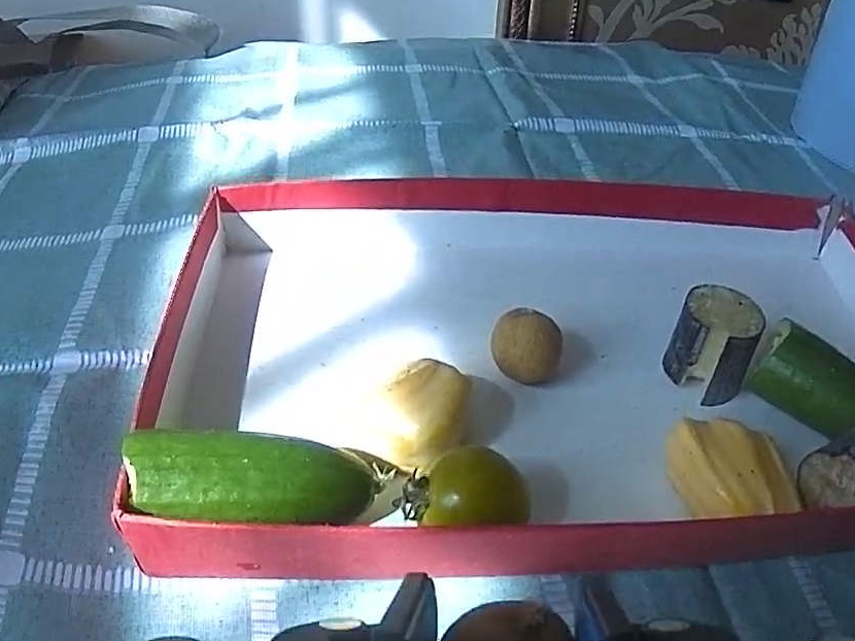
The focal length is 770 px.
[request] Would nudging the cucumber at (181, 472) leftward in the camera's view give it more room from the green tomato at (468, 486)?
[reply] Yes
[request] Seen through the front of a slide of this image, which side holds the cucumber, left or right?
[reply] Left
